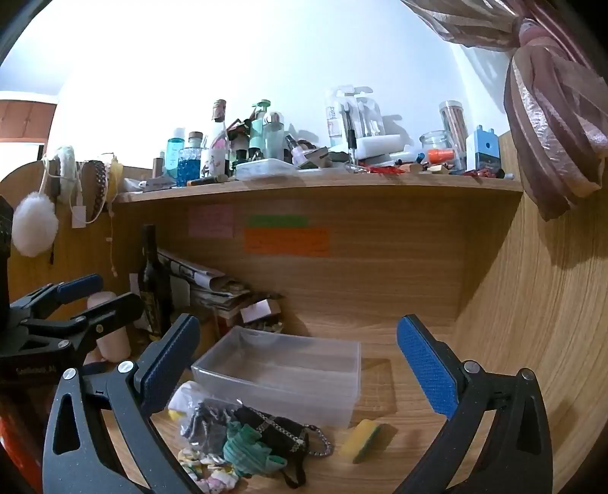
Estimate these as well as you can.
Prompt: Please report the distance between the lens and pixel (456, 281). Use a full sentence.
Response: The camera is separated from pixel (456, 281) by 0.435 m.

Prompt: How far apart are the dark wine bottle @ (154, 285) and pixel (323, 263) in real space, point to point? Use a full sentence.
Response: Going straight from the dark wine bottle @ (154, 285) to pixel (323, 263) covers 0.361 m.

Prompt: Is a yellow-green sponge visible?
Response: Yep.

Prompt: If I'm looking through this camera, how far away is the green cloth? Use a full sentence.
Response: Seen from the camera, the green cloth lies at a depth of 0.186 m.

